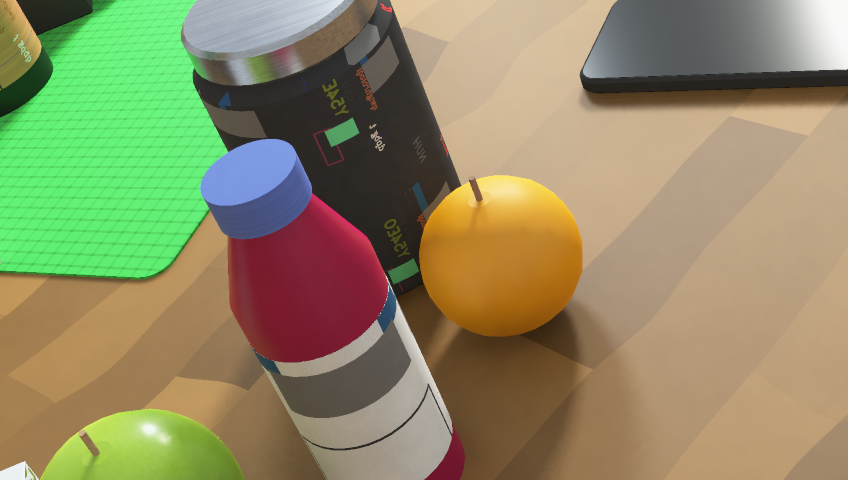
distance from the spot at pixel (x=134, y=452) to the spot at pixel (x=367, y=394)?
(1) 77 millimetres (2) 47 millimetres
1
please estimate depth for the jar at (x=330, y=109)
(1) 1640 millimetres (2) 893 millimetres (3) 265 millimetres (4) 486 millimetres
4
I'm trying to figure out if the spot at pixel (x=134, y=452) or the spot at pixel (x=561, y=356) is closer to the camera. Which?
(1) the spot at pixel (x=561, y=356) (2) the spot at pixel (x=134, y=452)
2
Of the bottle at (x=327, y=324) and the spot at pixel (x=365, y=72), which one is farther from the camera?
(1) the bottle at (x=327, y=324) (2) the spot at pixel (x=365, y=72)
2
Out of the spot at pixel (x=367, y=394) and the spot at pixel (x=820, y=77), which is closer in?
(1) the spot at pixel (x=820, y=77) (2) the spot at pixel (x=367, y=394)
2
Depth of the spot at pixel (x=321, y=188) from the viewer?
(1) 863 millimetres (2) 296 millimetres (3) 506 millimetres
3
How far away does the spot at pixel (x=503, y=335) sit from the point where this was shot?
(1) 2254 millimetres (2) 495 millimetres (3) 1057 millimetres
2
